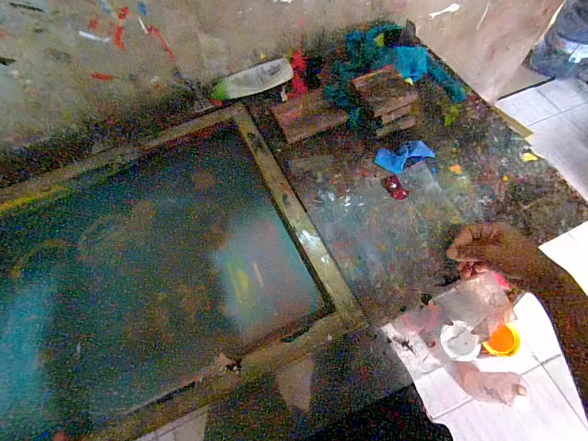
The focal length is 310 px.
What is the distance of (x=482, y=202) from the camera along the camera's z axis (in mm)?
530

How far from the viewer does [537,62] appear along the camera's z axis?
4.538 feet

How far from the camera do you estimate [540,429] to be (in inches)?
32.68

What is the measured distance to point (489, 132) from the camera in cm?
59.3

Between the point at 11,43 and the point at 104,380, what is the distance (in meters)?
0.53

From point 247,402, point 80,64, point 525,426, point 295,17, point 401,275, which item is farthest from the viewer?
point 525,426

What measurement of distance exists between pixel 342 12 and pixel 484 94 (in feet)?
2.21

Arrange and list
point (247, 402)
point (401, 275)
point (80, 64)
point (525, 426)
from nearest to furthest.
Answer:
point (247, 402)
point (401, 275)
point (80, 64)
point (525, 426)

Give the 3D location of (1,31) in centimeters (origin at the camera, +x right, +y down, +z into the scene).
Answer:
(-43.3, -28.0, 46.8)

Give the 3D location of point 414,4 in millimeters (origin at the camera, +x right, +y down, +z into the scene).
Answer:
(267, -476, 693)

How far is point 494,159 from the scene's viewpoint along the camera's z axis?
56.8cm

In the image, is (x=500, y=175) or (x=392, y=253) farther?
(x=500, y=175)

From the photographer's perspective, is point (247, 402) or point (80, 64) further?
point (80, 64)

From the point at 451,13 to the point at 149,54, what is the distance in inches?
27.17

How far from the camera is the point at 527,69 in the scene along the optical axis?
4.598 ft

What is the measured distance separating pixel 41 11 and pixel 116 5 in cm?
10.3

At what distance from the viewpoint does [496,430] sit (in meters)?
0.88

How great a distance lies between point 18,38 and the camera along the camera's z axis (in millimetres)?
481

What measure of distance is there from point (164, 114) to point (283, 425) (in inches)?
22.71

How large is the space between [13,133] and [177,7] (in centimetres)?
38.1

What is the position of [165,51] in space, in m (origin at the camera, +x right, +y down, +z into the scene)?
(-0.237, -0.312, 0.581)

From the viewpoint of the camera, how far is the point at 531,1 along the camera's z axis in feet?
2.69

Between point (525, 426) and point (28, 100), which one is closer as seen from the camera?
point (28, 100)
